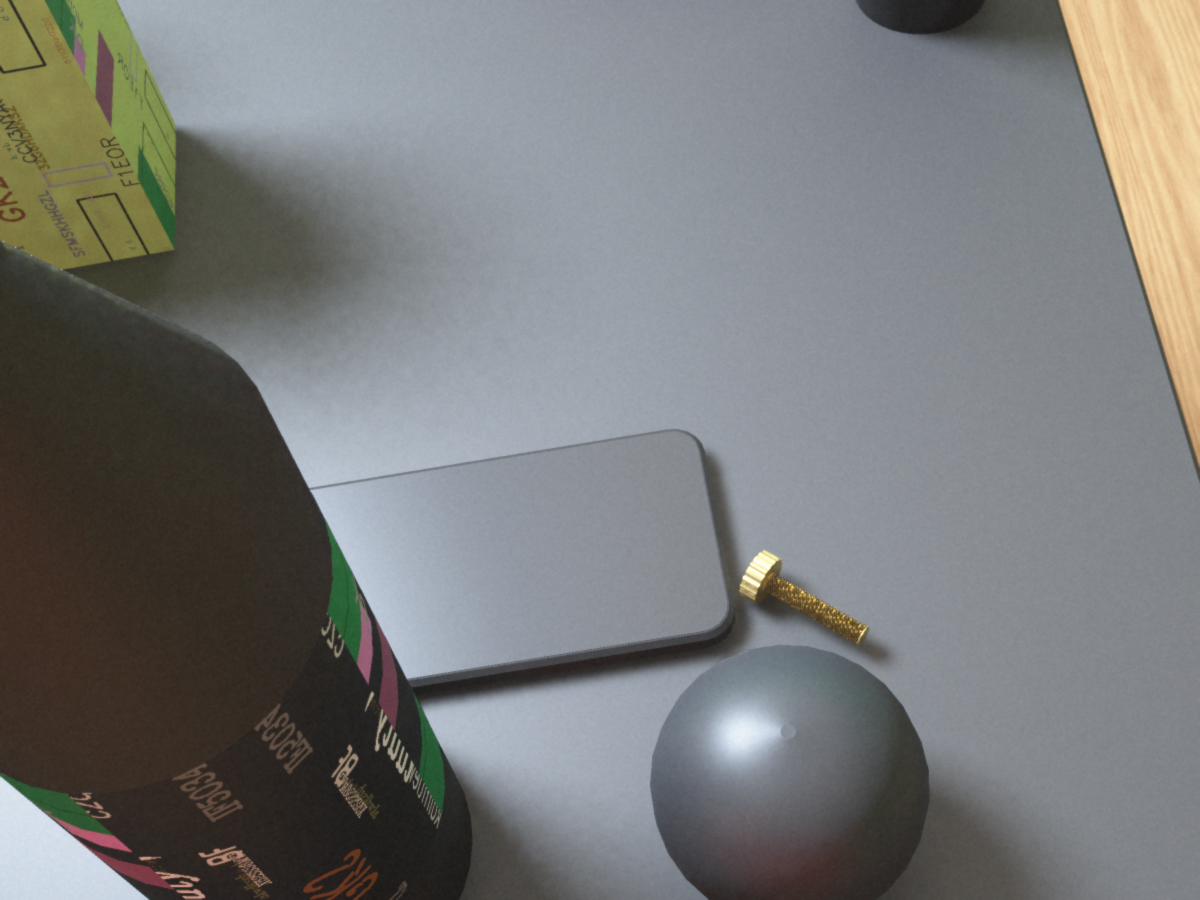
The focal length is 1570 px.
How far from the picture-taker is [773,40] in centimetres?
55.9

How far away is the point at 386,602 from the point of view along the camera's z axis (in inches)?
17.54

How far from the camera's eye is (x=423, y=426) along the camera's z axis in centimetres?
48.6

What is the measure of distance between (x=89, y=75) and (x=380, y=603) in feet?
0.599

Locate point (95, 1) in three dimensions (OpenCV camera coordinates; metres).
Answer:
(-0.158, -0.140, 0.492)

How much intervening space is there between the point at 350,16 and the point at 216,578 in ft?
1.280

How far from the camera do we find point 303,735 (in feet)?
0.949

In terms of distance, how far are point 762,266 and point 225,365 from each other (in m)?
0.272

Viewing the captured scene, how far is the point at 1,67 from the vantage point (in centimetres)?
45.9

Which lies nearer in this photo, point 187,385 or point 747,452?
point 187,385

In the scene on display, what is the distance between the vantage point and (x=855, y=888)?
1.162 ft

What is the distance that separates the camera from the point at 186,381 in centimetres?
24.5

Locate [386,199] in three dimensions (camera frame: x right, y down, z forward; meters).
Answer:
(-0.073, -0.086, 0.538)

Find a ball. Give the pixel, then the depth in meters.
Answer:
[789, 779], 0.347 meters

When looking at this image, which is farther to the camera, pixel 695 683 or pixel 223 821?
pixel 695 683

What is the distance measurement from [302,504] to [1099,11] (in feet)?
4.888

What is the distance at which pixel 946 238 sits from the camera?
50.4 cm

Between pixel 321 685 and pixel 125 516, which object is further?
pixel 321 685
